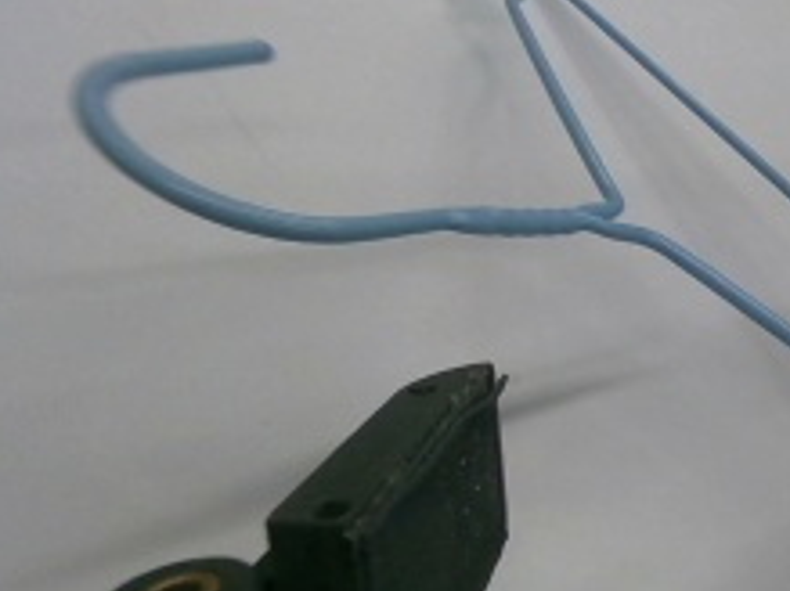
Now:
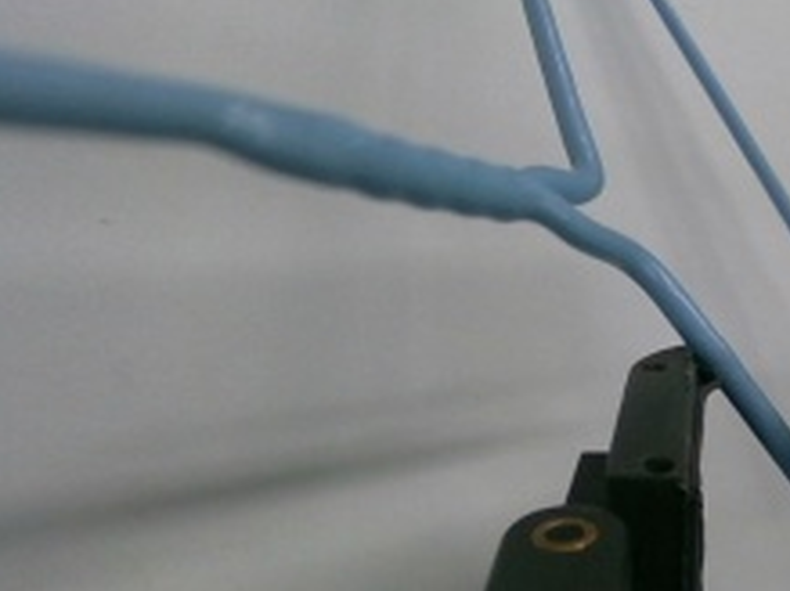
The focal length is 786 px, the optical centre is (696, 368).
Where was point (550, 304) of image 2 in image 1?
[624, 290]
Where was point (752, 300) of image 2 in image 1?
[771, 262]
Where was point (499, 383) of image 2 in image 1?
[602, 343]
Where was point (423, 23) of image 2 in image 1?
[505, 135]
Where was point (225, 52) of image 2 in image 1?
[402, 186]
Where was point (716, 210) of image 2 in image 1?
[731, 206]
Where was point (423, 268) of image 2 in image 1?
[541, 283]
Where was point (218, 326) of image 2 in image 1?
[439, 334]
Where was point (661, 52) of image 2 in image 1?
[669, 105]
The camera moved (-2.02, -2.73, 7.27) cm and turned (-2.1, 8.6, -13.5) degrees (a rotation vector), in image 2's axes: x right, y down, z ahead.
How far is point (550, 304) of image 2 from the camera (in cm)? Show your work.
Same point in image 1: (624, 290)
Lens distortion: small
Corrected for the turn = (624, 290) rotated by (2.1, -8.6, 13.5) degrees = (527, 230)
Shift in y = 230 − 304 = -74 px
Pixels from centre = 230 − 368 = -138 px
Depth = (focal length × move down − pixels from centre × move ahead) / shift = (786 × (-2.73) − (-138) × 7.27) / (-74) = (-2145.78 − (-1003.26)) / (-74) = -1142.52 / (-74) = 15.4 cm
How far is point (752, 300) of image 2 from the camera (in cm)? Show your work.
Same point in image 1: (771, 262)
Lens distortion: small
Corrected for the turn = (771, 262) rotated by (2.1, -8.6, 13.5) degrees = (680, 240)
Shift in x = 680 − 752 = -72 px
Pixels from centre = 680 − 696 = -16 px
Depth = (focal length × move right − pixels from centre × move ahead) / shift = (786 × (-2.02) − (-16) × 7.27) / (-72) = (-1587.72 − (-116.32)) / (-72) = -1471.4 / (-72) = 20.4 cm
